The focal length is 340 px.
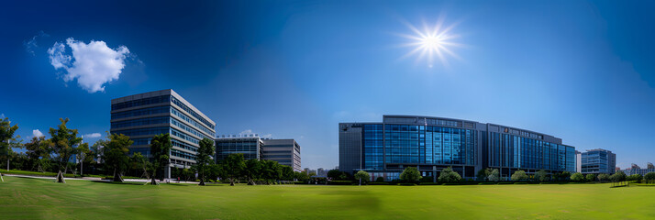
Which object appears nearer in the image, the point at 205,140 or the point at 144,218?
the point at 144,218

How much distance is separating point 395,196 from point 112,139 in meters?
49.2

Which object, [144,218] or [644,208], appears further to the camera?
[644,208]

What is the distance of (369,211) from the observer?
23.8 m

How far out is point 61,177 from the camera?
44.0 meters

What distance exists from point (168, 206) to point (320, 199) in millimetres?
14237

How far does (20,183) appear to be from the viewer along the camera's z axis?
111 ft

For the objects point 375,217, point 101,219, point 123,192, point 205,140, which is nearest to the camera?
point 101,219

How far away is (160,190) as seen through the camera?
1654 inches

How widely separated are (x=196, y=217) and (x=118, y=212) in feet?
15.6

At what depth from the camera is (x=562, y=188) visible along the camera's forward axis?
67.1 m

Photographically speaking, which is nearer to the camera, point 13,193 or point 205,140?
point 13,193

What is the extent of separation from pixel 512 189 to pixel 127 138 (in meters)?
70.5

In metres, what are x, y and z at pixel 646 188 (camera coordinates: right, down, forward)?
(53.50, 13.16, 57.16)

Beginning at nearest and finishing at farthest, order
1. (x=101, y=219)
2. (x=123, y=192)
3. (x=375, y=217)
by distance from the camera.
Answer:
(x=101, y=219)
(x=375, y=217)
(x=123, y=192)

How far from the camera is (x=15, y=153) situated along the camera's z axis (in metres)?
75.1

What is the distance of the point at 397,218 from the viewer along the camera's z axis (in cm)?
2031

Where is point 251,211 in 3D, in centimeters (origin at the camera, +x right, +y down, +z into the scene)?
(-483, 646, 2172)

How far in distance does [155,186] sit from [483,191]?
165 ft

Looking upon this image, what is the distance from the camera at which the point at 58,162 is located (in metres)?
47.1

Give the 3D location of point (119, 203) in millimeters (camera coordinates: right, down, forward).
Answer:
(-14528, 6510, 23812)

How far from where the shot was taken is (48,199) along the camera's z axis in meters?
22.6

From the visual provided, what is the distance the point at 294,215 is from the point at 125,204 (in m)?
11.9
